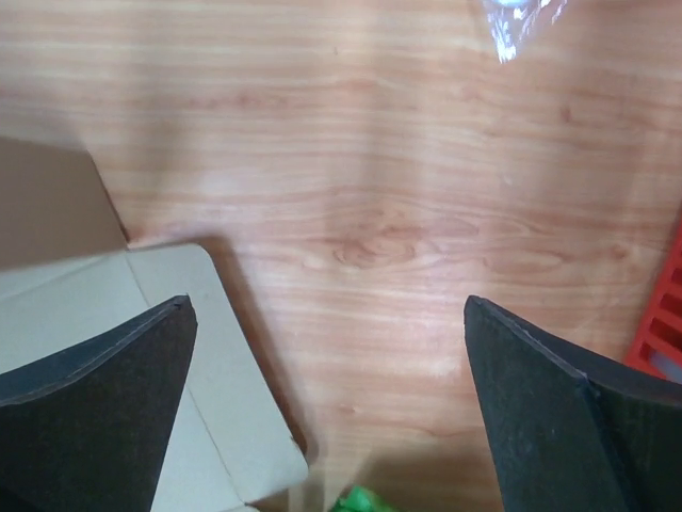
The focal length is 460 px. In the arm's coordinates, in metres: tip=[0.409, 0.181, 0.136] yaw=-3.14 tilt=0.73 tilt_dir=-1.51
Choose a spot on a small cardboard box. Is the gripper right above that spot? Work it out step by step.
Small cardboard box: pixel (5, 298)
Going straight down, the gripper lands at: (331, 254)
Error right in the image ~ -0.203 m
Error up in the image ~ -0.028 m
Image right, in the arm's axes = (cos(yaw), sin(yaw)) = (cos(-3.14), sin(-3.14)) = (-1.000, -0.002)
Image up, in the arm's axes = (-sin(yaw), cos(yaw)) = (0.002, -1.000)
Move = error right * image right + error up * image up = -0.203 * (-1.000, -0.002) + (-0.028) * (0.002, -1.000) = (0.203, 0.028) m
New position = tip + move = (0.409, 0.181) + (0.203, 0.028) = (0.612, 0.209) m
Length of the move = sqrt(0.203**2 + 0.028**2) = 0.205 m
Lined up (within 0.02 m)? 0.205 >= 0.02, so no
